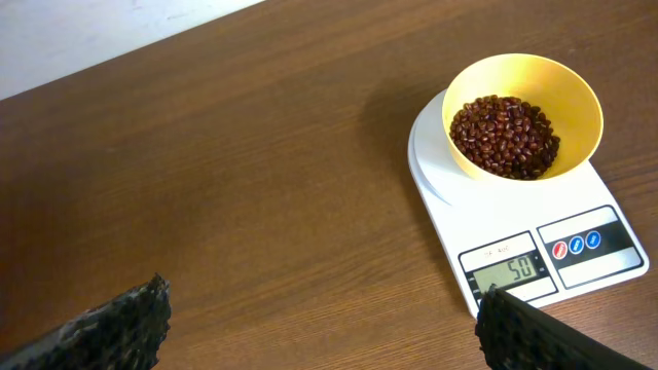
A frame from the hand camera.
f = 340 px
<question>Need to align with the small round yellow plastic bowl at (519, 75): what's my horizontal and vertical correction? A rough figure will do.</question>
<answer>Right by 171 mm, up by 30 mm.</answer>
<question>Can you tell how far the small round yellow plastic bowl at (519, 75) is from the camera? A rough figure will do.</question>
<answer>297 mm.</answer>
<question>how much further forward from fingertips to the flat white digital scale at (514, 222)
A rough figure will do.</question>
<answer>183 mm.</answer>
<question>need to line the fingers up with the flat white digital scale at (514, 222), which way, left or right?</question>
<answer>Right.</answer>
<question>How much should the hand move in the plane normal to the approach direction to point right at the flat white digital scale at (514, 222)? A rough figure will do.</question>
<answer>Right by 167 mm, down by 89 mm.</answer>
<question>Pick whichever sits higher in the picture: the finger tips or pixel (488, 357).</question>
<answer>The finger tips.</answer>
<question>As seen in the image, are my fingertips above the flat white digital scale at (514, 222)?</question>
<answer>No.</answer>
